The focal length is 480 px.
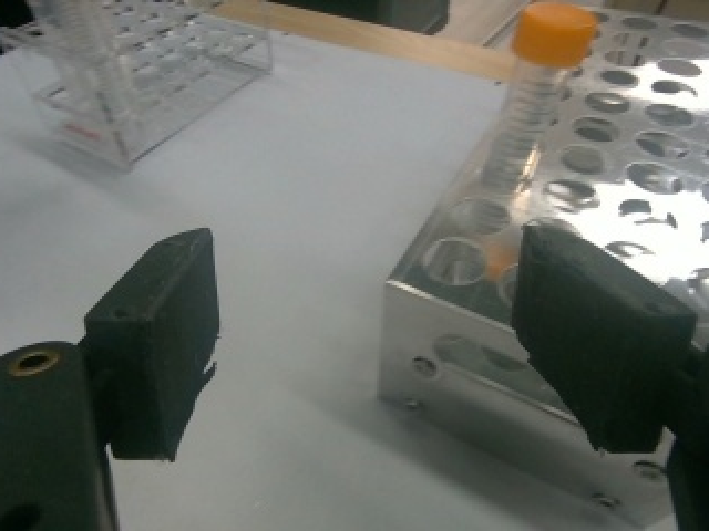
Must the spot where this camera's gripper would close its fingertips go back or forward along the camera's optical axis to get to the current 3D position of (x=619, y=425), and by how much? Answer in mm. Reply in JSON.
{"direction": "back", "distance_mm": 35}

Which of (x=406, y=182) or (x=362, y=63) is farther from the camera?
(x=362, y=63)

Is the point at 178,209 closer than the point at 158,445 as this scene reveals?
No

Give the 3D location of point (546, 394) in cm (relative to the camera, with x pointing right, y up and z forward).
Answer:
(5.7, -3.9, 14.5)

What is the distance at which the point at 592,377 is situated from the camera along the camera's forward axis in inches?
3.21

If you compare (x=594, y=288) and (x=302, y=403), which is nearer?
(x=594, y=288)

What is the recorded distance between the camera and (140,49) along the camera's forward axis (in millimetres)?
278

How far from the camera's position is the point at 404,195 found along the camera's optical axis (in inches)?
11.17

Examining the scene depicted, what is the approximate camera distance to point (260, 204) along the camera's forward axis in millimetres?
277

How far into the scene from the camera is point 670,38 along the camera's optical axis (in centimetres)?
25.0

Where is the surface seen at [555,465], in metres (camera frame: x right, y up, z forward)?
(0.067, -0.067, 0.164)

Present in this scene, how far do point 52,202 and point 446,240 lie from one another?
0.807ft

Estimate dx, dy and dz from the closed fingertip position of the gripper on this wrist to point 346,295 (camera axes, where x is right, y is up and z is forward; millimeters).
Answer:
(-7, -8, 121)

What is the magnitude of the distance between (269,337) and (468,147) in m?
0.186

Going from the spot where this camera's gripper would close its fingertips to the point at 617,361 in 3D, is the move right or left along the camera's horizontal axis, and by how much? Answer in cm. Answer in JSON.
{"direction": "right", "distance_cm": 3.7}

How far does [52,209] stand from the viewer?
27.4cm

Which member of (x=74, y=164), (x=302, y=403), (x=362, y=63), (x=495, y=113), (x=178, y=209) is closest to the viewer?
(x=302, y=403)

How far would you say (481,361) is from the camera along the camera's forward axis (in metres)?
0.149

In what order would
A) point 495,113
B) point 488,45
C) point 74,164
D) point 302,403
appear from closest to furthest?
1. point 302,403
2. point 74,164
3. point 495,113
4. point 488,45

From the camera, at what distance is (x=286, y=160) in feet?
1.007

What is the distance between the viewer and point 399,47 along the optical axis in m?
0.456

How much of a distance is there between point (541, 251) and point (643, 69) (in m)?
0.190

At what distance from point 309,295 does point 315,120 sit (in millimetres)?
156

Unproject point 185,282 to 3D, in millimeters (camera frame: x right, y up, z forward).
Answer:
(-30, -3, 83)

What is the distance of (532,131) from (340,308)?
11.6 centimetres

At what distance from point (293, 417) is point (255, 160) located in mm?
177

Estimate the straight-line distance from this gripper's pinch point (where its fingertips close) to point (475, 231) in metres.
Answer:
0.059
